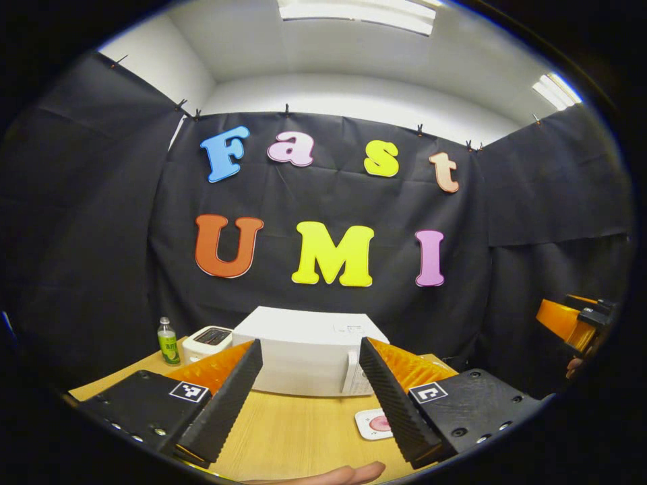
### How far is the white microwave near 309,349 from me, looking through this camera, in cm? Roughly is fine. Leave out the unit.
45

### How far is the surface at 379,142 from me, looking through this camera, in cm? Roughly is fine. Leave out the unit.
102

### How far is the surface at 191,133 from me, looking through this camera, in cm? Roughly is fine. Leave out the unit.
88

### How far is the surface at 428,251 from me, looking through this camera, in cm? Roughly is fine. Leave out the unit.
90

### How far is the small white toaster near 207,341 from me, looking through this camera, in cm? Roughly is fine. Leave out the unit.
50

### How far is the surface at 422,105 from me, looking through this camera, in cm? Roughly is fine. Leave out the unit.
115

